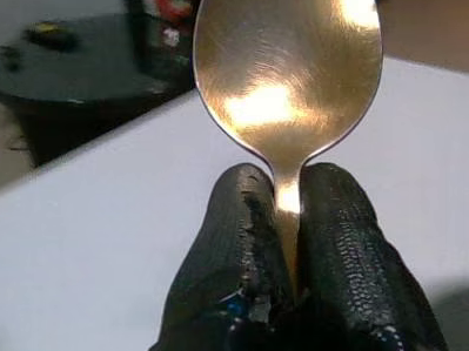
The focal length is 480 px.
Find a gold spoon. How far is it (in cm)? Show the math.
Position in the image: (287, 36)
Endpoints: (193, 55), (358, 123)
Size in the image = √((358 − 193)² + (123 − 55)²) = 178 px
Actual size ≈ 4.2 cm
Distance = focal length × actual size / size in the image = 480 × 4.2 / 178 = 11.3 cm
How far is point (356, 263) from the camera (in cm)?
6.4
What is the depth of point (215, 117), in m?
0.11
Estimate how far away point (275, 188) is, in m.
0.10
